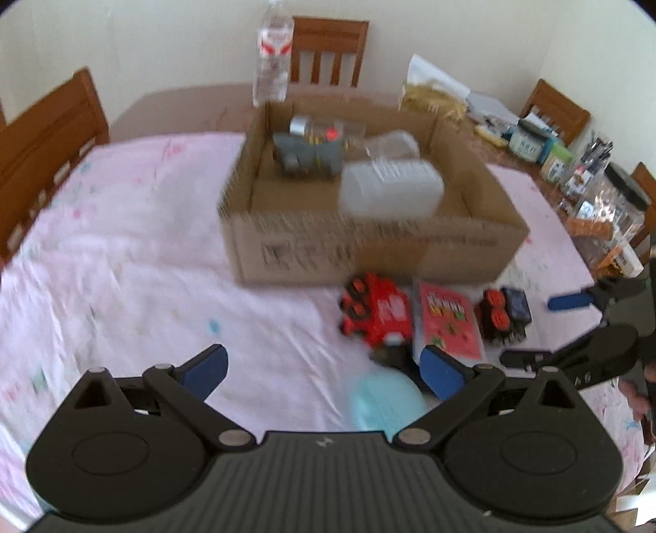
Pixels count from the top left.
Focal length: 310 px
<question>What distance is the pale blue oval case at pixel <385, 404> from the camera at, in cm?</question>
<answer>17.9 cm.</answer>
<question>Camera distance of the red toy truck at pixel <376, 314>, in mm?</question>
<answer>213 mm.</answer>
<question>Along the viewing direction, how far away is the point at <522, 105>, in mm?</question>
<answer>1176 mm.</answer>
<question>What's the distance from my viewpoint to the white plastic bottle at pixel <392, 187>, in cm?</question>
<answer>23.0 cm.</answer>
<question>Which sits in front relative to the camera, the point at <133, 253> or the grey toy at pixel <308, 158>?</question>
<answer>The point at <133, 253>.</answer>
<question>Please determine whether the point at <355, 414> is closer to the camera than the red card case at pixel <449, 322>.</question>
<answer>Yes.</answer>
